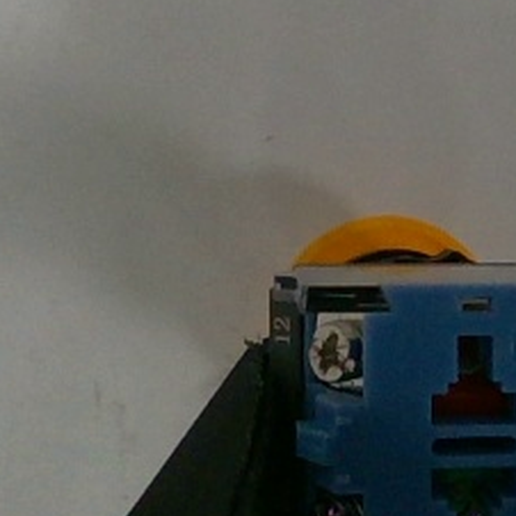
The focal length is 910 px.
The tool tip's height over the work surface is 7.5cm.
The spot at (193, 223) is 0.0cm above the work surface.
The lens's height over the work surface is 17.7cm.
